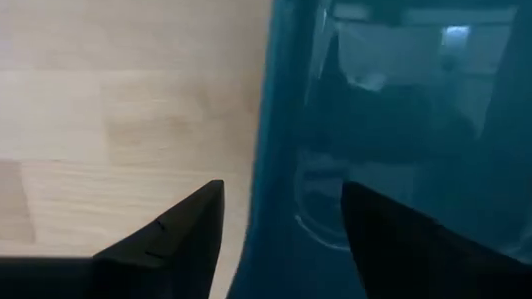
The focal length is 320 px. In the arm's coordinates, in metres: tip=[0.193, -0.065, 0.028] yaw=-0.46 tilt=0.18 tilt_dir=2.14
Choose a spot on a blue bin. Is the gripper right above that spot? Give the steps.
Blue bin: at (418, 97)
Where the gripper would land: (291, 154)
Offset right in the image ≈ 0.052 m
Offset up in the image ≈ 0.027 m
Image right, in the arm's axes = (cos(yaw), sin(yaw)) = (cos(-0.46), sin(-0.46)) = (0.896, -0.444)
Image up, in the arm's axes = (-sin(yaw), cos(yaw)) = (0.444, 0.896)
Move = offset right × image right + offset up × image up = 0.052 × (0.896, -0.444) + 0.027 × (0.444, 0.896) = (0.059, 0.001) m
Goal = tip + move = (0.193, -0.065) + (0.059, 0.001) = (0.252, -0.064) m
Length of the move = √(0.059² + 0.001²) = 0.059 m
Lined up (within 0.02 m)? 0.059 ≥ 0.02, so no
